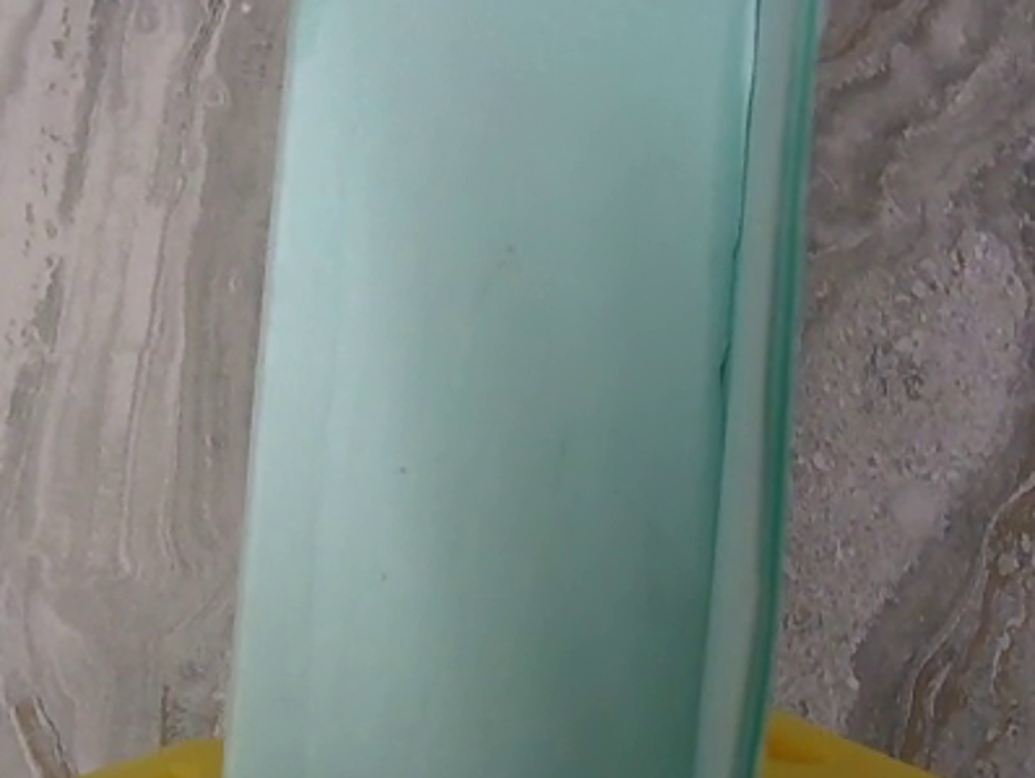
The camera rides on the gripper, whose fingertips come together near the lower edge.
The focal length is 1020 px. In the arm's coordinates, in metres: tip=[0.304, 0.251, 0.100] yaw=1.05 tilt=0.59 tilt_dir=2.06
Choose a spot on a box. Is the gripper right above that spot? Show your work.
Box: at (510, 412)
Spot straight below the gripper: (446, 771)
Error right in the picture ≈ -0.003 m
Error up in the picture ≈ 0.033 m
Picture right, in the arm's axes = (cos(yaw), sin(yaw)) = (cos(1.05), sin(1.05)) = (0.498, 0.867)
Picture up, in the arm's axes = (-sin(yaw), cos(yaw)) = (-0.867, 0.498)
Move = error right × picture right + error up × picture up = -0.003 × (0.498, 0.867) + 0.033 × (-0.867, 0.498) = (-0.030, 0.014) m
New position = tip + move = (0.304, 0.251) + (-0.030, 0.014) = (0.274, 0.265) m
Distance to move = √((-0.030)² + 0.014²) = 0.033 m
Lined up (within 0.02 m)? 0.033 ≥ 0.02, so no
